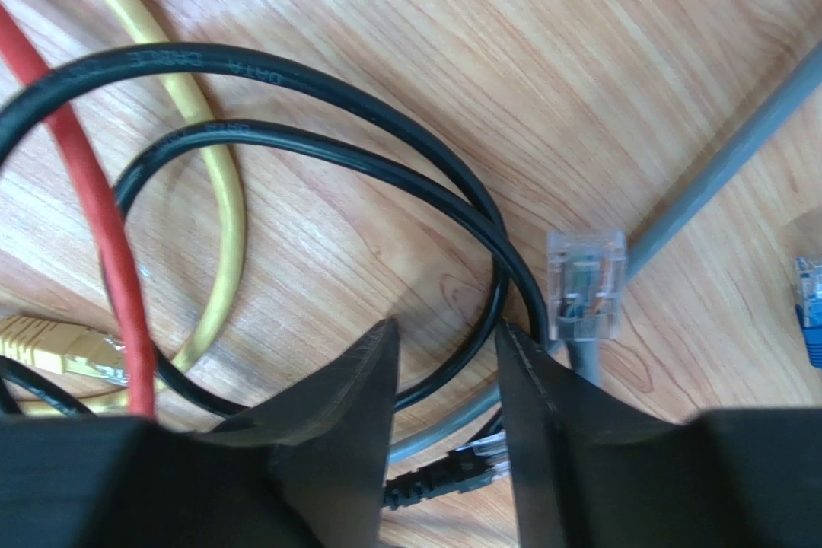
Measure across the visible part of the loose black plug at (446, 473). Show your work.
Actual span: about 1.3 cm
Opposite edges: (439, 458), (455, 492)
Span in pixels = sqrt((455 - 439)^2 + (492 - 458)^2) = 38 px
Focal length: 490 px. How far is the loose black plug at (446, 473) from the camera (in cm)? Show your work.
Distance = focal length * actual span / span in pixels = 490 * 1.3 / 38 = 16.8 cm
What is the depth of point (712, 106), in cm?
11.1
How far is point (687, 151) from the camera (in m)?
0.117
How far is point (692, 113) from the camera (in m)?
0.112
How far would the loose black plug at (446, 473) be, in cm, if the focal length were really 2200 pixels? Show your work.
Distance = focal length * actual span / span in pixels = 2200 * 1.3 / 38 = 75.3 cm
